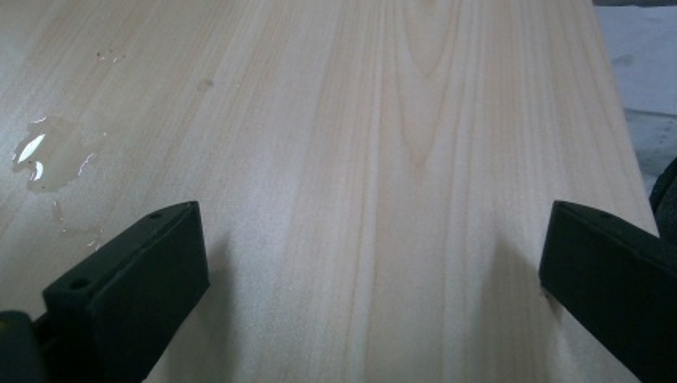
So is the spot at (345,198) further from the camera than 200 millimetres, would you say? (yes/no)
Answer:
No.
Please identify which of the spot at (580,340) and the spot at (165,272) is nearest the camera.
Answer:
spot at (165,272)
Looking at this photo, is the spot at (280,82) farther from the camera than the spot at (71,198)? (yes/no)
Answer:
Yes.
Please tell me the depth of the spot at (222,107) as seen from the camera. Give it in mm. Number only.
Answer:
124
